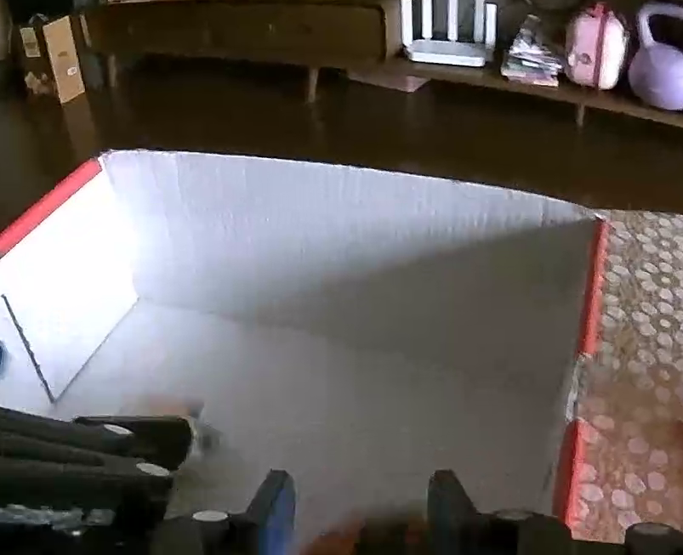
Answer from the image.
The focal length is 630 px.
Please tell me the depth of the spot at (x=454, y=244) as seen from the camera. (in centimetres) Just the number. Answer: 30.6
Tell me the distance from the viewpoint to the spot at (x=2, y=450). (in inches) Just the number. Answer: 4.5
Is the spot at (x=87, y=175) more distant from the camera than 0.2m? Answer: yes
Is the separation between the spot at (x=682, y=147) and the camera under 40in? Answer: no
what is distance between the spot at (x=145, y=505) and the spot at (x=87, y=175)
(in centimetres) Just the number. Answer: 26.8
